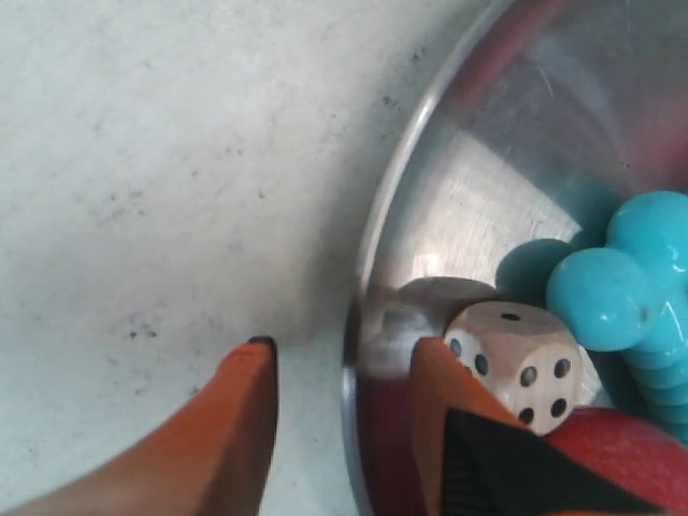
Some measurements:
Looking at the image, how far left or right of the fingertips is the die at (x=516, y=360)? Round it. 4 cm right
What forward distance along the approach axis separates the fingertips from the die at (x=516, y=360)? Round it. 1 cm
